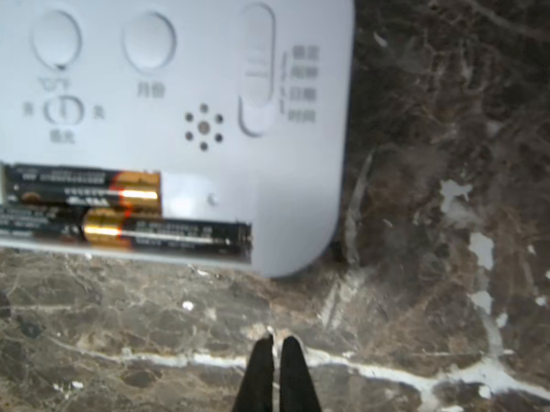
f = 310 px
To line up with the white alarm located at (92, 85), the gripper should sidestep left.
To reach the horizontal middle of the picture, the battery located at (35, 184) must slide right.
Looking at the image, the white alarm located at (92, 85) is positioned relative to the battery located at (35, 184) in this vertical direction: up.
